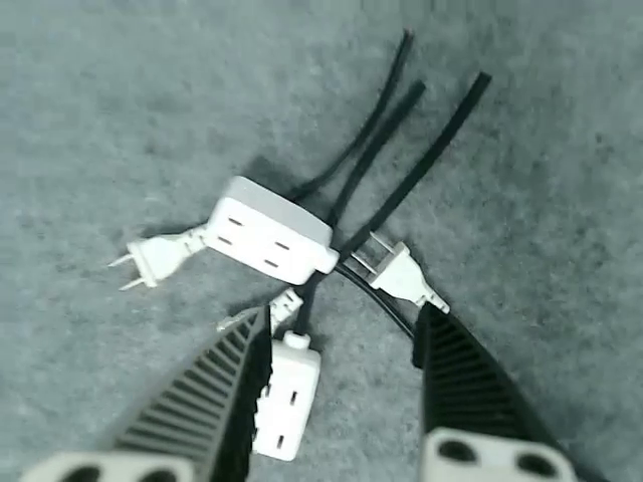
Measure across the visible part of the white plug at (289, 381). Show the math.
Real size ~ 5.6 cm
Opposite edges: (270, 456), (302, 336)
Apparent size = sqrt((302 - 270)**2 + (456 - 336)**2) = 124 px
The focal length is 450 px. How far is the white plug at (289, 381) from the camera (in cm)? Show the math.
Distance = focal length * real size / apparent size = 450 * 5.6 / 124 = 20.3 cm
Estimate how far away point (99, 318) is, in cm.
23.3
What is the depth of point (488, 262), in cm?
21.8
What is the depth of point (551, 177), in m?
0.21
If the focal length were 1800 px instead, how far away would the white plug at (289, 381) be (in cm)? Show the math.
Distance = focal length * real size / apparent size = 1800 * 5.6 / 124 = 81.3 cm
